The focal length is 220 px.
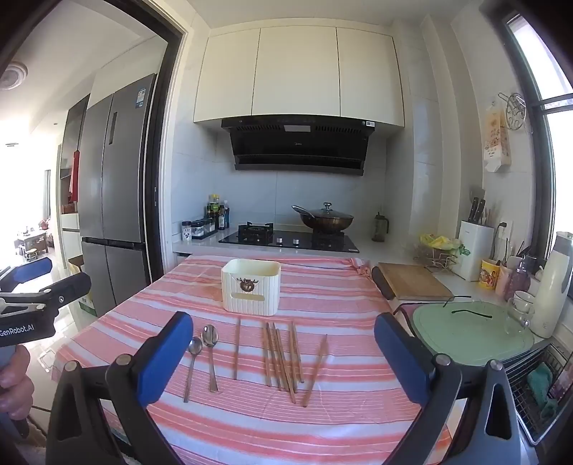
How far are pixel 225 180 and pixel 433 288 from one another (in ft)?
4.901

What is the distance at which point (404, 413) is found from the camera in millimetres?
260

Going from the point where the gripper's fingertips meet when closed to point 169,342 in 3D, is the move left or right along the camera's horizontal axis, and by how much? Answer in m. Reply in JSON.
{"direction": "left", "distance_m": 0.053}

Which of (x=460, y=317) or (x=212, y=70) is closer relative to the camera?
(x=460, y=317)

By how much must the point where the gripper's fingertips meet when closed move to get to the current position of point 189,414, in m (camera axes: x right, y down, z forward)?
(-0.156, 0.242, 0.133)

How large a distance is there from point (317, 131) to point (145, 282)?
1.383m

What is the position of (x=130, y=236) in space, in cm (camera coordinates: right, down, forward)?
(-90.7, -6.2, 108.6)

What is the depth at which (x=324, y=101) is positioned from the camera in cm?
100.6

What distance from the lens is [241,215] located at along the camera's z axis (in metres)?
1.621

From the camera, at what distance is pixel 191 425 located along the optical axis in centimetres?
24.1

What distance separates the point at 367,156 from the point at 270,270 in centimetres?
119.5

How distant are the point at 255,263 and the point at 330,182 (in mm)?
1022

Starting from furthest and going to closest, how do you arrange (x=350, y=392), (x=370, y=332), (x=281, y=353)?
(x=370, y=332), (x=281, y=353), (x=350, y=392)

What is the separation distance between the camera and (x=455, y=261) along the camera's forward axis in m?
0.773

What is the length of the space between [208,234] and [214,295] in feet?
2.390

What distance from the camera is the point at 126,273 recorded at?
1157 millimetres

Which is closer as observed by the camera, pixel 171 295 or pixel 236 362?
pixel 236 362

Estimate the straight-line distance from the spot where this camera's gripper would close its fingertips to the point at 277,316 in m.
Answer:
0.500

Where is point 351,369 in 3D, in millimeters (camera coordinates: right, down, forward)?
(146, 259, 398)

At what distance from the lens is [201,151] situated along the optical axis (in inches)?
51.56

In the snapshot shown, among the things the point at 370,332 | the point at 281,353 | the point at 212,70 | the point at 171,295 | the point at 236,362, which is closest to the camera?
the point at 236,362

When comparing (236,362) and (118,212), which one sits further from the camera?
(118,212)

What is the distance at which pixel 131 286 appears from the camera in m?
1.170

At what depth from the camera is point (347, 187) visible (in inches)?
57.79

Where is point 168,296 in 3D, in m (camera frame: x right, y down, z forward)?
(-0.383, 0.165, 0.658)

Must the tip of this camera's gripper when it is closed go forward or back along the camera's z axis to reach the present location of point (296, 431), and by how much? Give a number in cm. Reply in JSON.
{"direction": "forward", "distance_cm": 12.3}

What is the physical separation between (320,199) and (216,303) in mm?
1113
